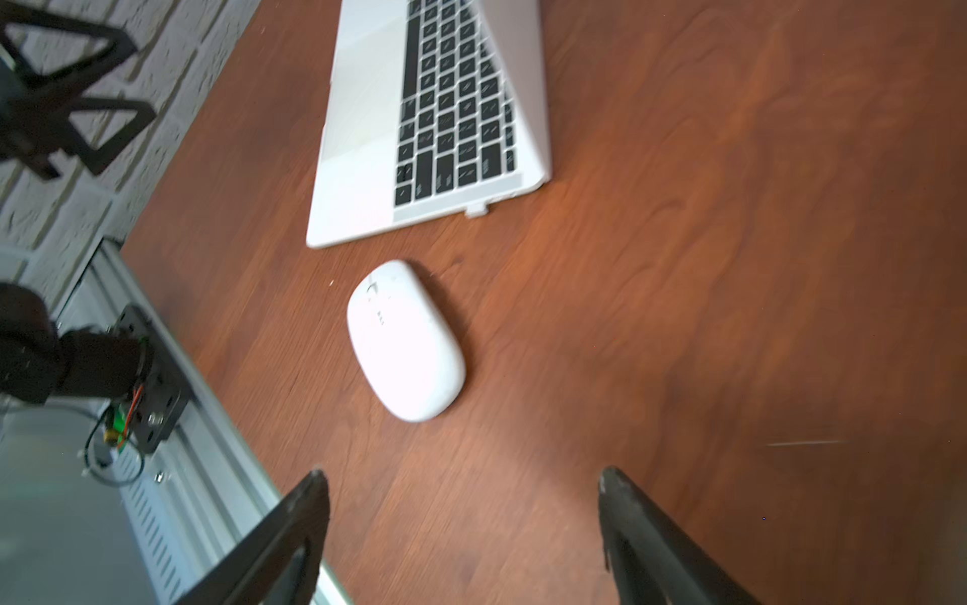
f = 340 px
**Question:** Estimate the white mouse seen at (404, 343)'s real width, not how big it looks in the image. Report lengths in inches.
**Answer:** 2.5 inches.

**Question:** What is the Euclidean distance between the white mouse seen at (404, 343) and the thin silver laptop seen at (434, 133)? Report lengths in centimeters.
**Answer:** 16.8 centimeters.

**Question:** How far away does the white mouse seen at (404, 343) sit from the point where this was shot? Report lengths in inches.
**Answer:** 8.3 inches.

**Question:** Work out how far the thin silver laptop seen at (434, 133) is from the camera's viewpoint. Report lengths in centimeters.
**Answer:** 28.0 centimeters.

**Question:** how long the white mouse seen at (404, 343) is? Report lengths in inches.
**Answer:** 4.0 inches.

